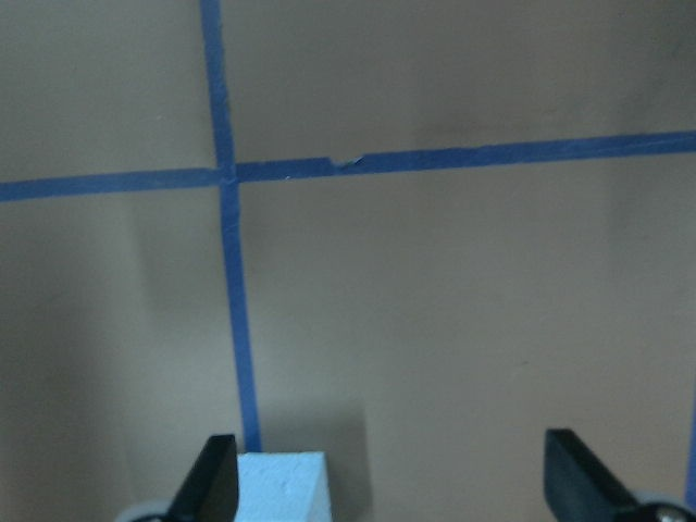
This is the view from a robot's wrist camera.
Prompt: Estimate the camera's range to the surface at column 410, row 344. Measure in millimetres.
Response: Looks like 274 millimetres.

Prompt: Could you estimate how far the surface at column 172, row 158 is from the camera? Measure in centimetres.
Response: It's about 26.5 centimetres away.

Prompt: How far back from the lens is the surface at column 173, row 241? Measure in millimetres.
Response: That's 275 millimetres.

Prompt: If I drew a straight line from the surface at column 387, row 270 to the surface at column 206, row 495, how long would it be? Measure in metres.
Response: My estimate is 0.168 metres.

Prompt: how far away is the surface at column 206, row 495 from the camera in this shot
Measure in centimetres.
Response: I'd estimate 11.5 centimetres.

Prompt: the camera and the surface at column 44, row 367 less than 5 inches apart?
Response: No.

